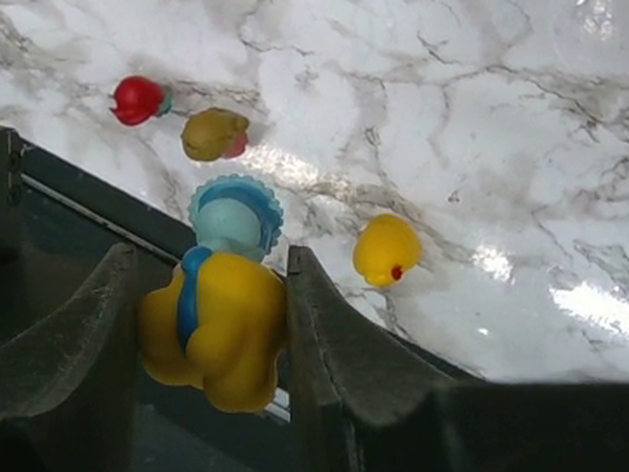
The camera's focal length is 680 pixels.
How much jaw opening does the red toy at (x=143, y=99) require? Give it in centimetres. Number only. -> 4
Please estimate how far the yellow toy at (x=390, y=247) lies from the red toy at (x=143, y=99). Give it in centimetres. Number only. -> 20
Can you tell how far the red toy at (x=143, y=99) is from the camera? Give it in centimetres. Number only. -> 48
